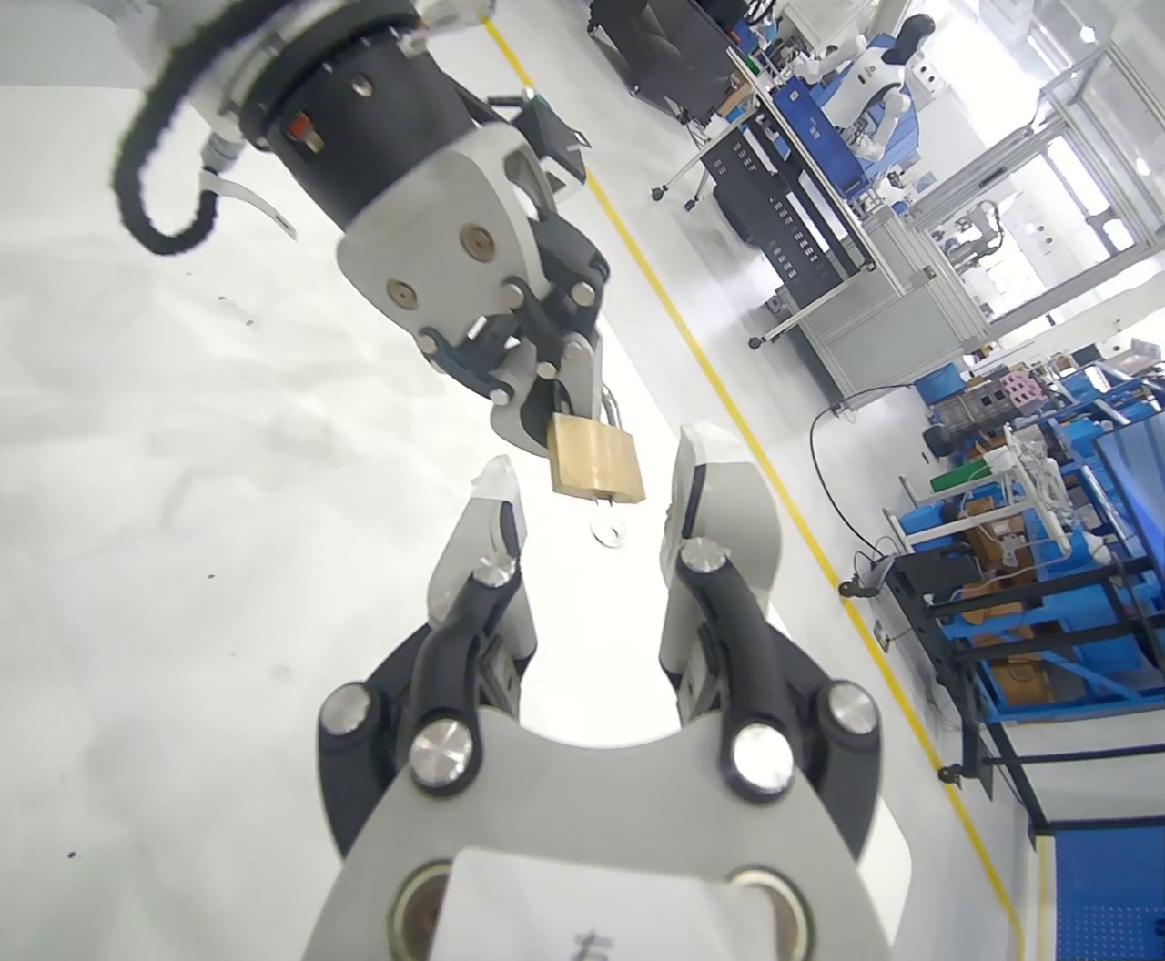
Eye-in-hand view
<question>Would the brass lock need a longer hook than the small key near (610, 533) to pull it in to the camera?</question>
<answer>no</answer>
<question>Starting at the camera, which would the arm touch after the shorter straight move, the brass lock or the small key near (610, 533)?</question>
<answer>the brass lock</answer>
